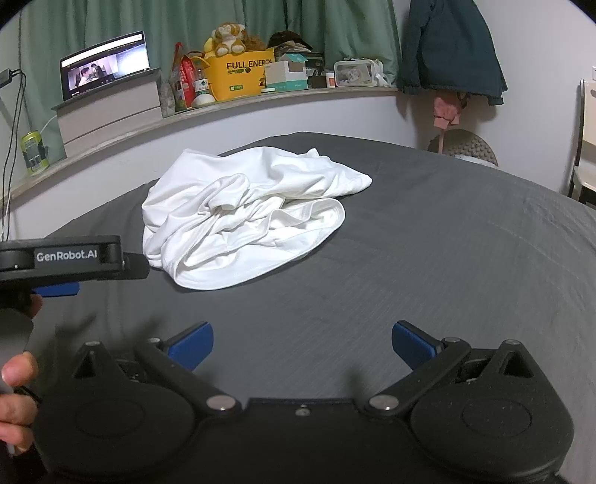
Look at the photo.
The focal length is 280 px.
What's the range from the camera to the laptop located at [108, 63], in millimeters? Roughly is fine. 545 millimeters
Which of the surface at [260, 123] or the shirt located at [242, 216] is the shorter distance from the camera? The shirt located at [242, 216]
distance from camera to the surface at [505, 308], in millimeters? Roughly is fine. 221 millimeters
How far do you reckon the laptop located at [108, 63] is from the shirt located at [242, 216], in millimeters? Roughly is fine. 812 millimeters
